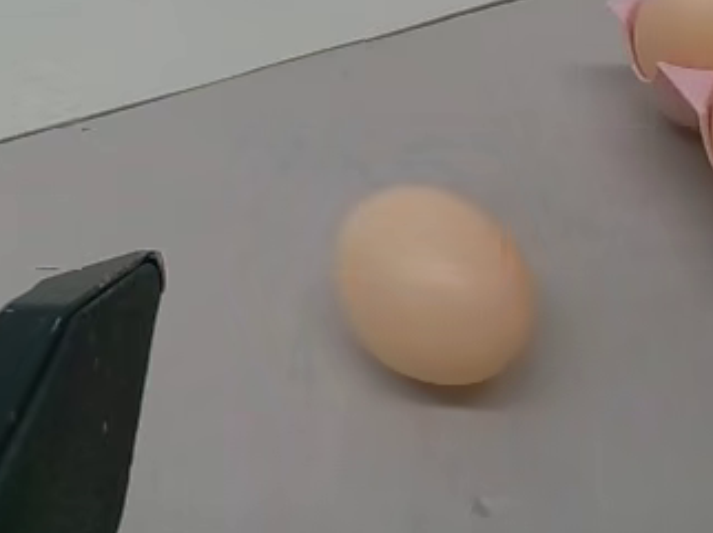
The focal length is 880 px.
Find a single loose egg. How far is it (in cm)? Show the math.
Location: (435, 281)
Endpoints: (335, 285), (532, 285)
Size in pixels = 532 - 335 = 197 px
Actual size ≈ 4.2 cm
Distance from the camera = focal length * actual size / size in pixels = 880 * 4.2 / 197 = 18.8 cm
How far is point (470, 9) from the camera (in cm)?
30.6
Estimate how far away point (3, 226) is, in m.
0.236
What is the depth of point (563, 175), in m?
0.239
